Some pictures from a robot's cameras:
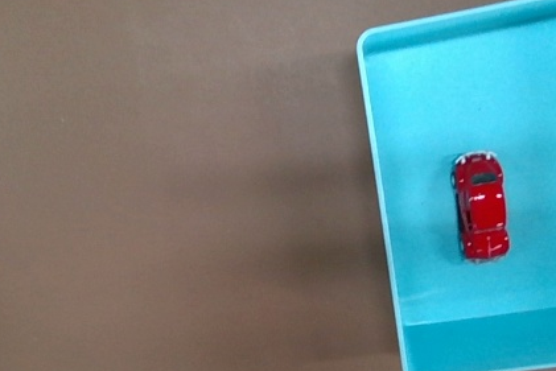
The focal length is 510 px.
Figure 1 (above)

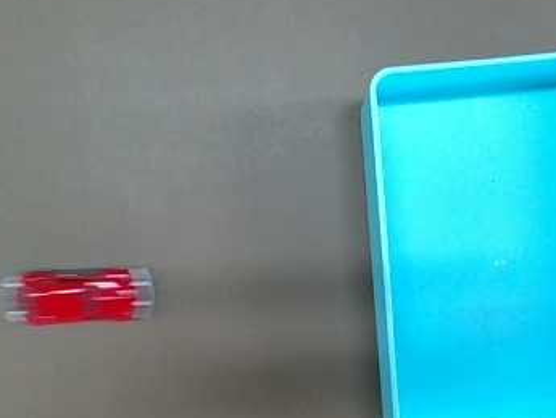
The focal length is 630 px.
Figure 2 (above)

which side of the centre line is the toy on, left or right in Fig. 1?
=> right
